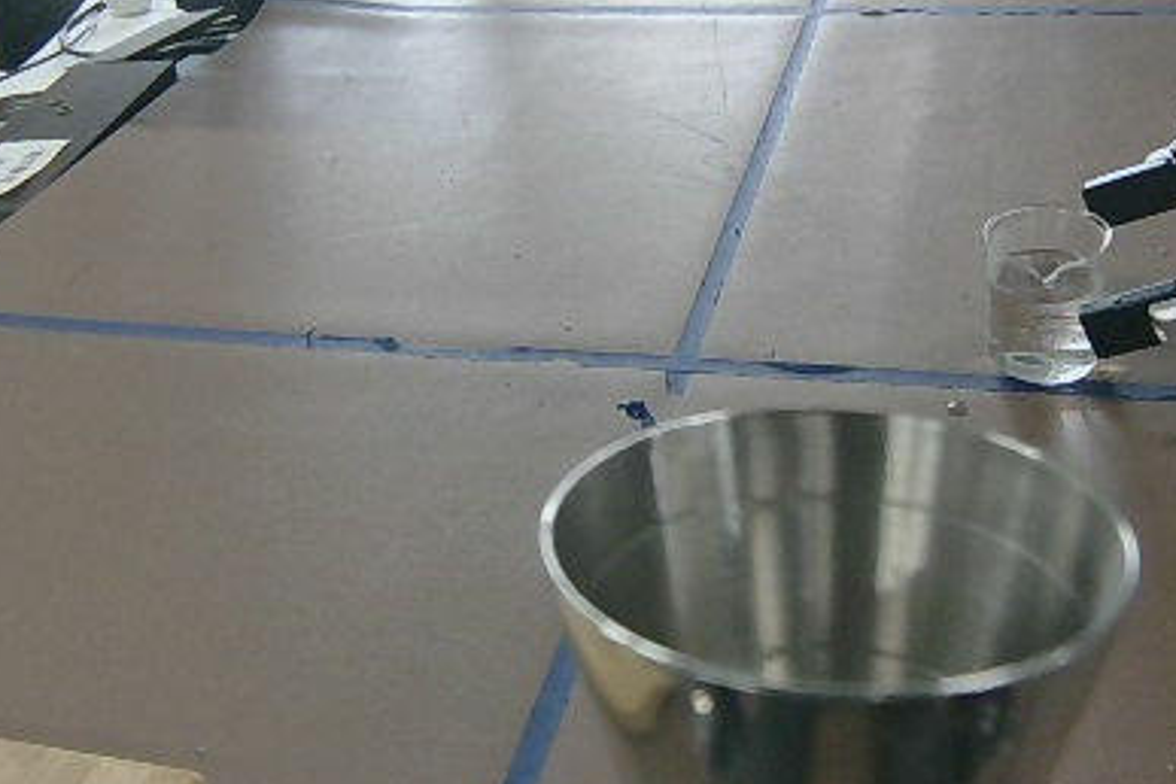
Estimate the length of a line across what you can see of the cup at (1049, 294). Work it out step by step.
Real size ≈ 4.2 cm
Endpoints: (989, 294), (1098, 294)
Size in the image = 1098 - 989 = 109 px
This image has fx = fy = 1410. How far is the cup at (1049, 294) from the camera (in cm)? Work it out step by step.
Depth = focal length * real size / size in the image = 1410 * 4.2 / 109 = 54.3 cm
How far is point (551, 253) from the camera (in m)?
0.693
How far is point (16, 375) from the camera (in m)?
0.636
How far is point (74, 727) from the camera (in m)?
0.456
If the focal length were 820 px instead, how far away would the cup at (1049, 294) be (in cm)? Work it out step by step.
Depth = focal length * real size / size in the image = 820 * 4.2 / 109 = 31.6 cm
